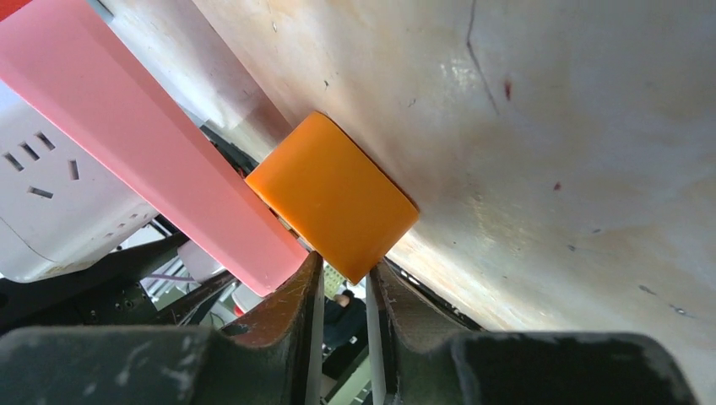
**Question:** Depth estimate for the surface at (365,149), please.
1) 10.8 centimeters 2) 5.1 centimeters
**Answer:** 1

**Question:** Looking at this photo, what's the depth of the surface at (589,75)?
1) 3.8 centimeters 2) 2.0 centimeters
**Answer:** 1

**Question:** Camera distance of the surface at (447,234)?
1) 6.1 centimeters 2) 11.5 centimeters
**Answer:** 2

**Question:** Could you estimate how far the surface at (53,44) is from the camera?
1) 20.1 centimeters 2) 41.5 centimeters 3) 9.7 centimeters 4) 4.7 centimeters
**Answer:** 3

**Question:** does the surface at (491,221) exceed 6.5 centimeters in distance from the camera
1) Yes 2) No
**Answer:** 1

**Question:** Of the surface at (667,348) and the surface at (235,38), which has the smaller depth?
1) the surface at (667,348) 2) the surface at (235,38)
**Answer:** 1

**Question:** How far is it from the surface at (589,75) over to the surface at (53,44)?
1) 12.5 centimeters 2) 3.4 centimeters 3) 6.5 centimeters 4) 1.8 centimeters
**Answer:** 1

